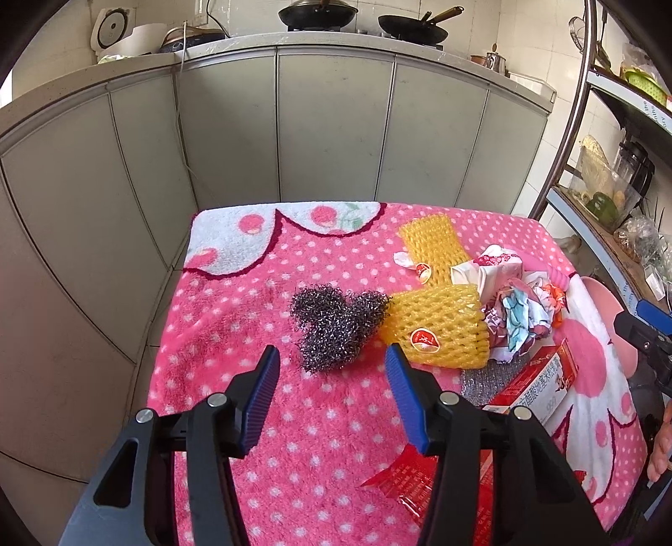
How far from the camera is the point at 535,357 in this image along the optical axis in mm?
177

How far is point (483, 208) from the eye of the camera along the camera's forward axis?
1105 millimetres

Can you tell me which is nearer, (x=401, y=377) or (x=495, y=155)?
(x=401, y=377)

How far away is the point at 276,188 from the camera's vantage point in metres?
0.982

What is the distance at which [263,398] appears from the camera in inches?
3.46

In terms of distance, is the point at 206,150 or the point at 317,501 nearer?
the point at 317,501

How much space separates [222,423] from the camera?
67 mm

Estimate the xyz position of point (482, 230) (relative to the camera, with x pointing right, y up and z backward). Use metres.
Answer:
(0.199, 0.074, -0.302)

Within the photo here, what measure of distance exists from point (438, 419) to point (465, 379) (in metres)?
0.125

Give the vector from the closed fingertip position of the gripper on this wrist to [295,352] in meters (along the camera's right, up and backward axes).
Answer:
(-0.028, -0.014, -0.055)

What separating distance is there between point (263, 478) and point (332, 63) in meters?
0.979

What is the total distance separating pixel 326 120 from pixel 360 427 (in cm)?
92.6

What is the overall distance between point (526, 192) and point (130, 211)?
160.4 centimetres

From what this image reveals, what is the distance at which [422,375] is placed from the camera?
0.299 ft

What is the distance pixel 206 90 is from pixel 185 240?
1.935 ft

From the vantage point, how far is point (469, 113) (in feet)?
2.426

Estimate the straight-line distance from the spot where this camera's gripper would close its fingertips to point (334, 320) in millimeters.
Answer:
33

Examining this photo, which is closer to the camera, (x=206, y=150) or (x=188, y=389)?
(x=188, y=389)

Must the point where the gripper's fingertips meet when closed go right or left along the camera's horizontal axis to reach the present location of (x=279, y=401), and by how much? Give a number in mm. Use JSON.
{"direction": "left", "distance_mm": 36}

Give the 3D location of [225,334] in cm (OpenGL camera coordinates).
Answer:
(-8.4, -3.8, -18.5)

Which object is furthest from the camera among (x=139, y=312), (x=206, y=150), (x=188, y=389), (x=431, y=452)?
(x=206, y=150)

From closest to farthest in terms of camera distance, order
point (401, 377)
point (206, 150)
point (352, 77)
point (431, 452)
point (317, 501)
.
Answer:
1. point (431, 452)
2. point (401, 377)
3. point (317, 501)
4. point (352, 77)
5. point (206, 150)

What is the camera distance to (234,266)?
234 millimetres

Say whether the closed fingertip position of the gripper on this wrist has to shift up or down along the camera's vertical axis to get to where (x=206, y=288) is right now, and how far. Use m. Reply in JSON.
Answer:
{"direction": "up", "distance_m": 0.032}

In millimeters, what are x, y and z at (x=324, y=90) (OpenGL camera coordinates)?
(-32, 658, -693)

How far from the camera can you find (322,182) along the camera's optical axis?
0.980m

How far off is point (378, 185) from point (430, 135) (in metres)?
0.309
